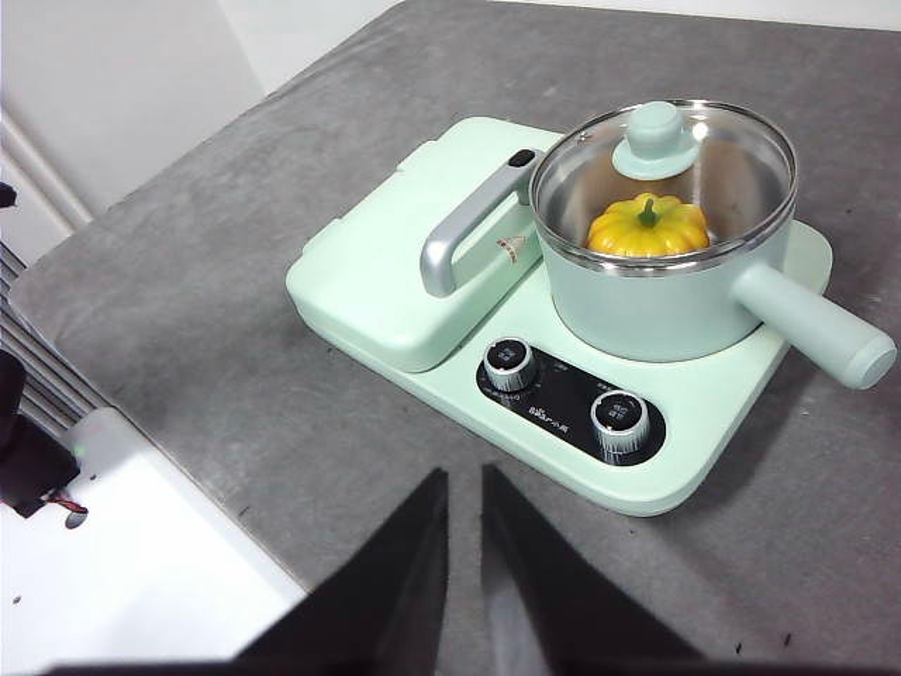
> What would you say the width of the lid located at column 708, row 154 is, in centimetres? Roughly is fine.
About 10 cm.
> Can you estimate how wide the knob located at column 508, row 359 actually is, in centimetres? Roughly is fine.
3 cm wide.
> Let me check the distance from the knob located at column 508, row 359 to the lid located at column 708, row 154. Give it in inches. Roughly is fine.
Estimated: 7 in.
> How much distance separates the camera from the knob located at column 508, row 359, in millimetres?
Looks like 418 mm.
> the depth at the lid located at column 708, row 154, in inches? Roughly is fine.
It's 16 in away.
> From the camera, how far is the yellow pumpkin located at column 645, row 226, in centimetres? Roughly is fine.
The camera is 42 cm from the yellow pumpkin located at column 645, row 226.
